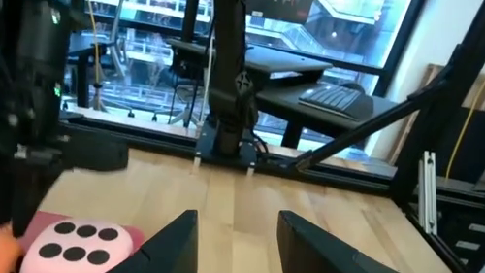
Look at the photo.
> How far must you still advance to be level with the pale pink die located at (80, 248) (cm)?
Roughly 11.7 centimetres.
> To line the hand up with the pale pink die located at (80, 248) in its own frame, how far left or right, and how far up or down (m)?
0.112 metres left / 0.090 metres down.
